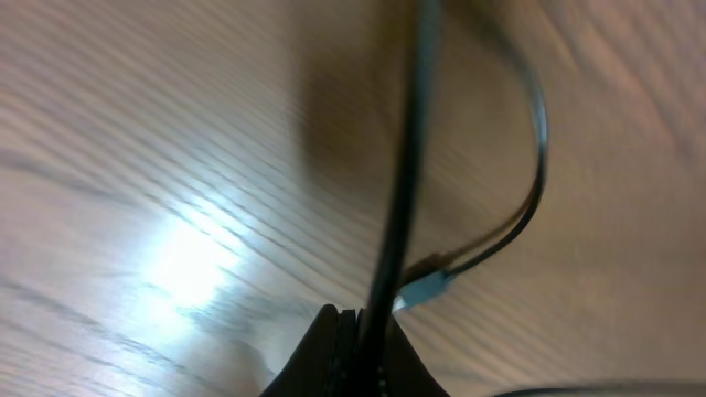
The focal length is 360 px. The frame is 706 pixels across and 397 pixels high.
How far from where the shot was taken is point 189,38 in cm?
16.0

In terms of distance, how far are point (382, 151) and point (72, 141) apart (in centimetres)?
14.5

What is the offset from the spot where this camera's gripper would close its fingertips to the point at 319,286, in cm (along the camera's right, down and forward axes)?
(-1.9, 1.4, 10.2)

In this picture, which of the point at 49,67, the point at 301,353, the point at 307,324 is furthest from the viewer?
the point at 307,324

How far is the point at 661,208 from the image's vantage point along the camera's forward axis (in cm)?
22.4

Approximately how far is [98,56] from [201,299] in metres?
0.124

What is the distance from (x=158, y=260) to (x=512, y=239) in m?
0.195

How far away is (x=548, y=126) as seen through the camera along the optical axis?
19.9 cm

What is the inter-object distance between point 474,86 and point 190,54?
0.459ft

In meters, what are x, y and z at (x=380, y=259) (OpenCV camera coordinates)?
(0.014, 0.034, 0.200)

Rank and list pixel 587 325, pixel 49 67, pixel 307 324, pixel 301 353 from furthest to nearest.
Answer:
pixel 587 325 > pixel 307 324 > pixel 49 67 > pixel 301 353

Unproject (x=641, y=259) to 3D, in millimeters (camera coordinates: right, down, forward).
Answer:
(186, 40, 231)

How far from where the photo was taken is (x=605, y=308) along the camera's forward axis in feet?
0.770

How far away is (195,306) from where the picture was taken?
188mm

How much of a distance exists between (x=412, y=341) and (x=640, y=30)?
8.58 inches

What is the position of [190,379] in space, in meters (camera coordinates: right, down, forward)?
(-0.092, 0.100, 0.197)

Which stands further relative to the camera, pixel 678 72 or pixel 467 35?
pixel 678 72

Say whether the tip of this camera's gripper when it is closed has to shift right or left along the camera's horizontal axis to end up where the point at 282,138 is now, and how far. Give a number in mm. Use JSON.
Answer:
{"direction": "left", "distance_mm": 35}

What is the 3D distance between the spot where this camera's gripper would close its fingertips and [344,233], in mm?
99

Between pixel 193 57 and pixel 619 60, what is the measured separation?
22.4 centimetres

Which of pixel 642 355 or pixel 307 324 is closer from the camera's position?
pixel 307 324

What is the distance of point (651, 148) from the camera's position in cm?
21.3

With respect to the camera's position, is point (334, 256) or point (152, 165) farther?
point (334, 256)

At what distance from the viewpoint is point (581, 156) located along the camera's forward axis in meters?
0.207

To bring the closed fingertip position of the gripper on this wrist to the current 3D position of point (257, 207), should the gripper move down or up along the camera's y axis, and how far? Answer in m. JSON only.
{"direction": "up", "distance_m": 0.029}

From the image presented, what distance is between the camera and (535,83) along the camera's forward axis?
19.2cm

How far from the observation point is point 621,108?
20.4 centimetres
